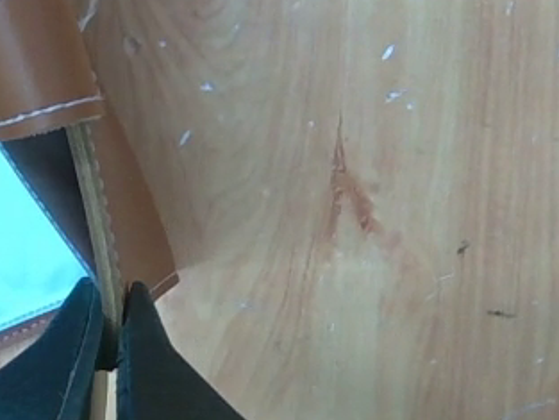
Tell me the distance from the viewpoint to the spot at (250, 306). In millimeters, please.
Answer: 204 mm
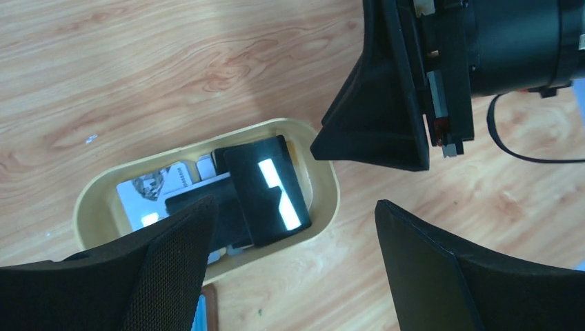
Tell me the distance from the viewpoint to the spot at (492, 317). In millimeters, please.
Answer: 62 mm
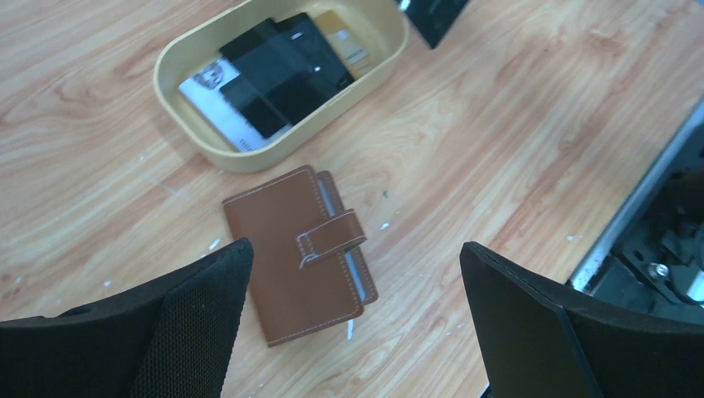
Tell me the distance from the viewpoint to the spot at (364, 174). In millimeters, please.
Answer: 288 mm
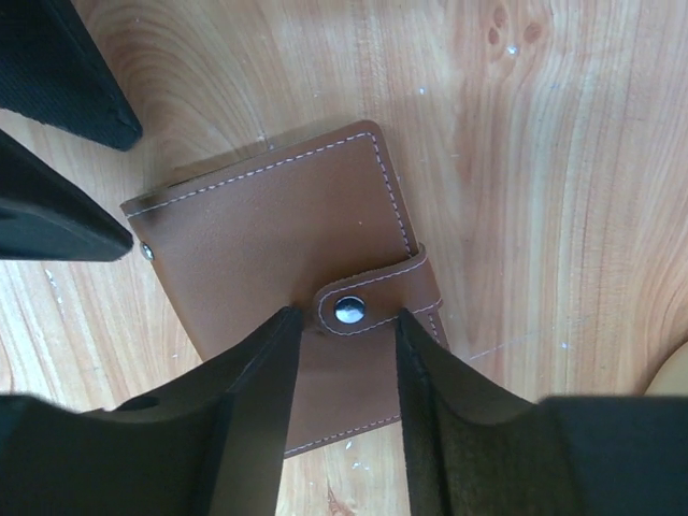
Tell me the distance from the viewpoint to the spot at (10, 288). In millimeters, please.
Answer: 161 mm
